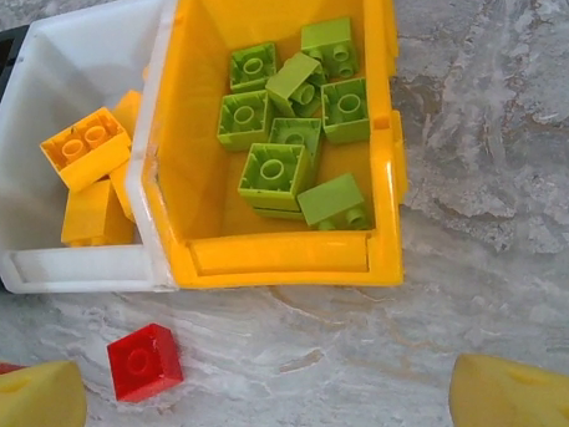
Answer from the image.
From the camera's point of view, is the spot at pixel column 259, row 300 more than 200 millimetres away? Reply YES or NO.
YES
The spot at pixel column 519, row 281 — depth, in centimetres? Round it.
24 centimetres or so.
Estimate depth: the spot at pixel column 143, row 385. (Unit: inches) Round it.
Around 10 inches.
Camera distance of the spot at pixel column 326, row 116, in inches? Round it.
I'd estimate 11 inches.
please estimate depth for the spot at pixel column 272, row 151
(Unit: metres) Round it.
I'd estimate 0.28 metres.
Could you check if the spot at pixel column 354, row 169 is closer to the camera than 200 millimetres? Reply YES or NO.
NO
